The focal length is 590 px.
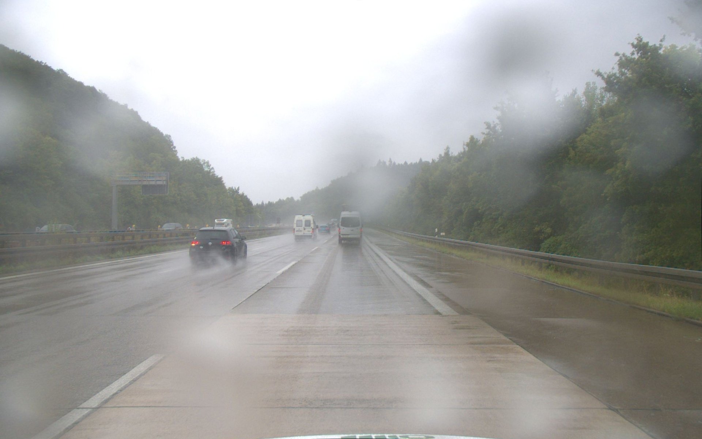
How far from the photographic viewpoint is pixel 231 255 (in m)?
21.3

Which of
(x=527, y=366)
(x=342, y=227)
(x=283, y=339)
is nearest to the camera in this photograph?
(x=527, y=366)

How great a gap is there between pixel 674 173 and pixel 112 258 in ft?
74.8

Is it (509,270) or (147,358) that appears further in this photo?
(509,270)

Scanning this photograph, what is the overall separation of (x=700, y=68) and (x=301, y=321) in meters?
15.3

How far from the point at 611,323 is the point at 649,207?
37.6 ft

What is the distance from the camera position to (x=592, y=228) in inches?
925

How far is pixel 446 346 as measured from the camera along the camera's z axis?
24.6 ft

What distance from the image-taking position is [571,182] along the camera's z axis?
1076 inches

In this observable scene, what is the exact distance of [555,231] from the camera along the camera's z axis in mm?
31533

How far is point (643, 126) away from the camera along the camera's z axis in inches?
695

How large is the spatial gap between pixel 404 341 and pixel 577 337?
2.38 m

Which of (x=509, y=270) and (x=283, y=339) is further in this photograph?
(x=509, y=270)

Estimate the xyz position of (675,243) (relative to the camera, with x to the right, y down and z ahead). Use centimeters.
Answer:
(976, 81, 1807)

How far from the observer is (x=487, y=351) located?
692cm

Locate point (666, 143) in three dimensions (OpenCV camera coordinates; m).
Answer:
(9.41, -2.09, 17.94)

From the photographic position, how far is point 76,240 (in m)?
27.7

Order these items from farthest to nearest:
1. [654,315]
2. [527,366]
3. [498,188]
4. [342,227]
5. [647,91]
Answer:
[342,227]
[498,188]
[647,91]
[654,315]
[527,366]

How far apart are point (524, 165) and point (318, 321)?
91.6 ft

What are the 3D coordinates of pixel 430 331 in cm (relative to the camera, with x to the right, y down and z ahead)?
(106, 159, 852)

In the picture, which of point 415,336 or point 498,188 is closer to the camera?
point 415,336

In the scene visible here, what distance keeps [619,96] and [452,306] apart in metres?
9.14

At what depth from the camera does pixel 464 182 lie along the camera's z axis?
5118cm
